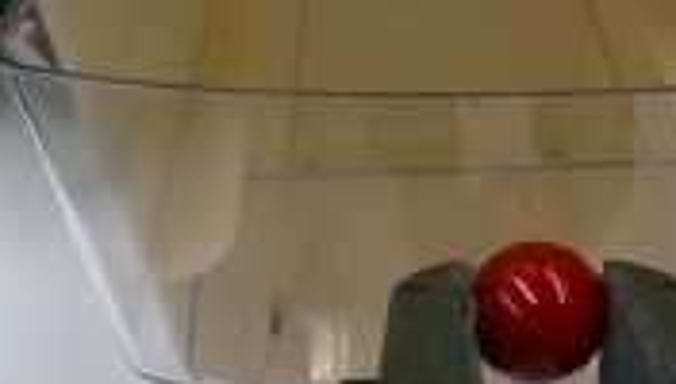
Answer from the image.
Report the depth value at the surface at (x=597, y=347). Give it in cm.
9.5 cm
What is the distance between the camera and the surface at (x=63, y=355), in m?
0.279 m
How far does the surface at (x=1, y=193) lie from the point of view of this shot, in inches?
13.4 in
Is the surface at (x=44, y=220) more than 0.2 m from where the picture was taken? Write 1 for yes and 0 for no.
1
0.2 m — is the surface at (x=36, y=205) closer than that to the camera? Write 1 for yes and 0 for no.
0
